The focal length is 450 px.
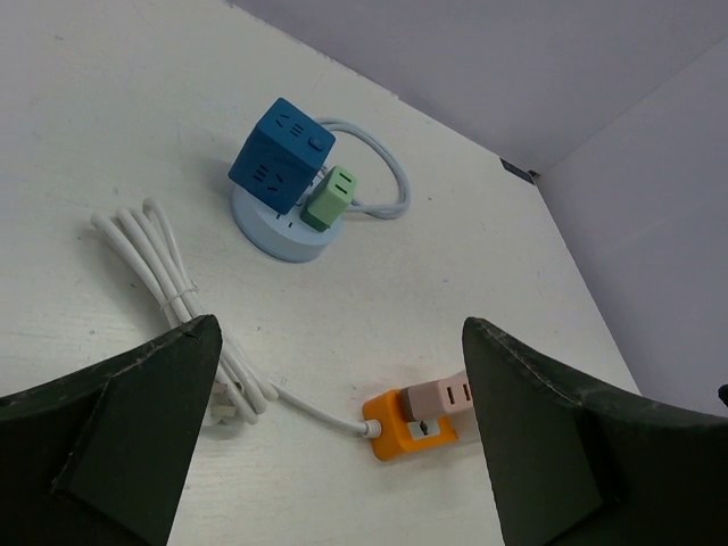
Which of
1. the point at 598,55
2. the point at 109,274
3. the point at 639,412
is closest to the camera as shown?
the point at 639,412

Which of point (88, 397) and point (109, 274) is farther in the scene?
point (109, 274)

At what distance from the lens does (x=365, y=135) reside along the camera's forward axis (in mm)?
600

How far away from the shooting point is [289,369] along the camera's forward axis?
34.7cm

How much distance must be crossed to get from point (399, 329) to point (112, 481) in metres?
0.372

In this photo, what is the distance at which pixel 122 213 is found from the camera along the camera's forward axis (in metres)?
0.297

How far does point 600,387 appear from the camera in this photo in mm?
87

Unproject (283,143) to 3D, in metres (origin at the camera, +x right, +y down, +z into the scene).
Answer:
(-0.055, -0.102, 0.342)

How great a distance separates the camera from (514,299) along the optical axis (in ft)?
2.037

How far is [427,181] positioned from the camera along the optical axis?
2.126 ft

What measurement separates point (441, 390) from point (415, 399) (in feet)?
0.084

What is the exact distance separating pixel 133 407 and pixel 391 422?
0.270m

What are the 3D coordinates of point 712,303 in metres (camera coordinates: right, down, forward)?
(0.566, 0.041, 0.700)

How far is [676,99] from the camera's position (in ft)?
2.635

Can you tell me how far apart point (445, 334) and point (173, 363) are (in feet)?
1.314

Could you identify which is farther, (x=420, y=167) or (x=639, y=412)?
(x=420, y=167)

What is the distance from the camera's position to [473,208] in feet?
2.283

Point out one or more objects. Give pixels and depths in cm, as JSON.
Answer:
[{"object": "orange strip", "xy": [400, 432], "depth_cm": 33.8}, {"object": "pink plug", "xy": [440, 397], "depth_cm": 31.7}]
